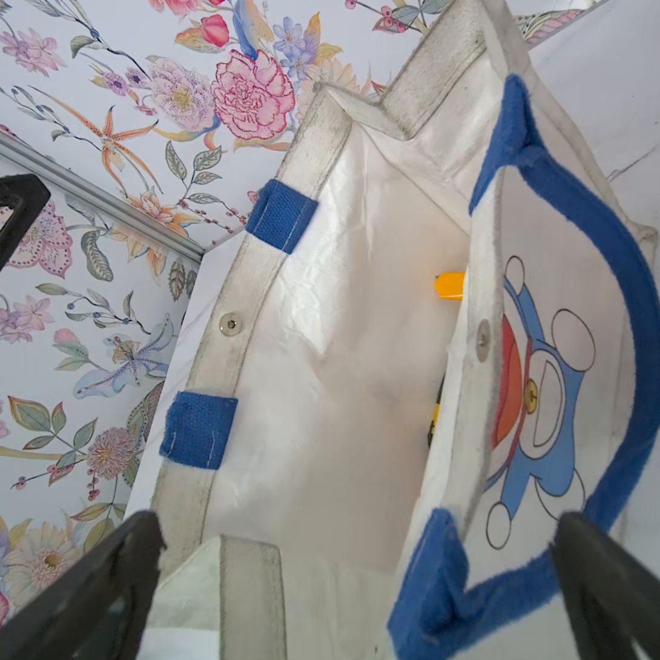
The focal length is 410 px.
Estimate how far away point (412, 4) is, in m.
0.51
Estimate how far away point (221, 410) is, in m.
0.24
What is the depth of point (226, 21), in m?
0.56
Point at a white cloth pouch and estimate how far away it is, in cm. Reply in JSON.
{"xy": [362, 207], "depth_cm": 28.8}
